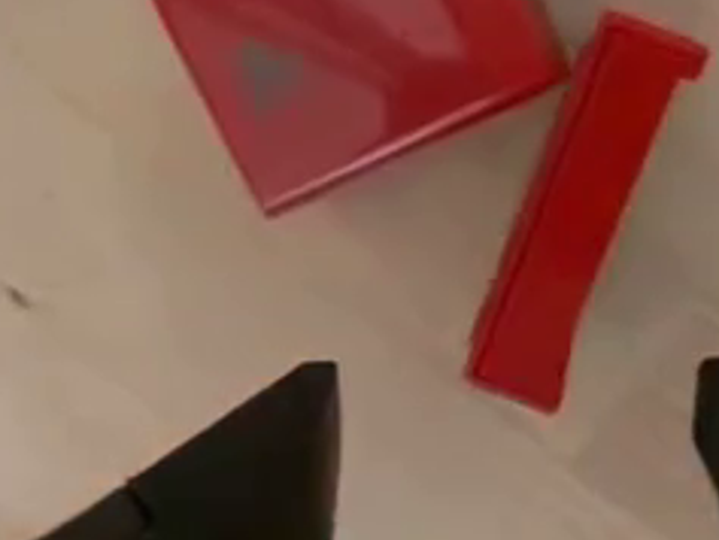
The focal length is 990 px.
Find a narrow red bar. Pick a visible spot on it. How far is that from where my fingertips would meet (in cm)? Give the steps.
Where the fingertips would meet: at (539, 404), depth ≈ 10.9 cm
Narrow red bar: at (583, 204), depth ≈ 15.2 cm
Ahead = object depth − fingertip depth = 15.2 − 10.9 = 4.3 cm
Right of the fingertips ≈ 1.1 cm
Down from the fingertips ≈ -2.3 cm
Total distance = √(ahead² + right² + down²) = √(4.3² + 1.1² + (-2.3)²) = 5.0 cm
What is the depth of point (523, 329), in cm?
15.6
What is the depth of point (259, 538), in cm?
7.4
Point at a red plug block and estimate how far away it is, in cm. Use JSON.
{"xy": [353, 16], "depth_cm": 15.2}
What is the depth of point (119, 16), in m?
0.191
